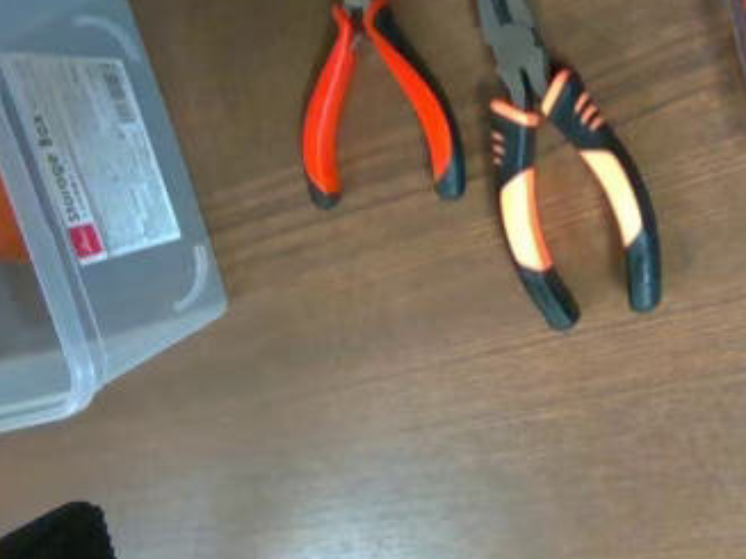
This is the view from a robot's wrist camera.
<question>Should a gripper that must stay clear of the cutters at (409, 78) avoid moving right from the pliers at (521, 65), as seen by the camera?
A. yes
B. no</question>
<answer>B</answer>
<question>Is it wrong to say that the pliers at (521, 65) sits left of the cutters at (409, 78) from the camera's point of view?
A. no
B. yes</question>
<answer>B</answer>
